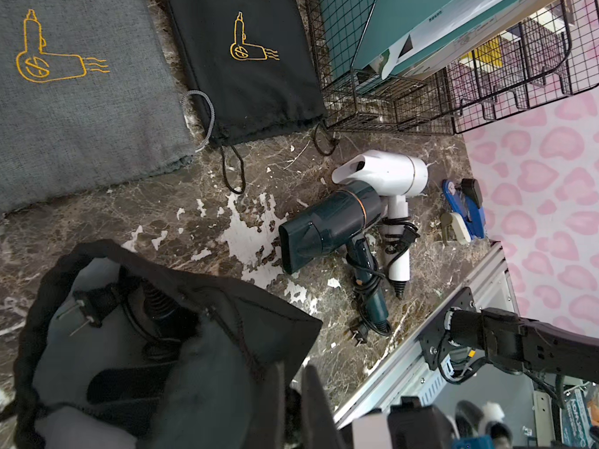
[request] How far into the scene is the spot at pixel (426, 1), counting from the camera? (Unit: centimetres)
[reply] approx. 31.5cm
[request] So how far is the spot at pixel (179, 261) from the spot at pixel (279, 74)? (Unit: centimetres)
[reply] approx. 26.6cm
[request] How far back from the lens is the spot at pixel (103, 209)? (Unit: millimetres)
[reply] approx. 286mm
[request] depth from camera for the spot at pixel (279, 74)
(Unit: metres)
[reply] approx. 0.401m
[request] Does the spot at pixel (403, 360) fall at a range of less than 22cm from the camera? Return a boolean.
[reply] false
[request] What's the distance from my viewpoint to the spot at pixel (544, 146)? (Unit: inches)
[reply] approx. 26.3in
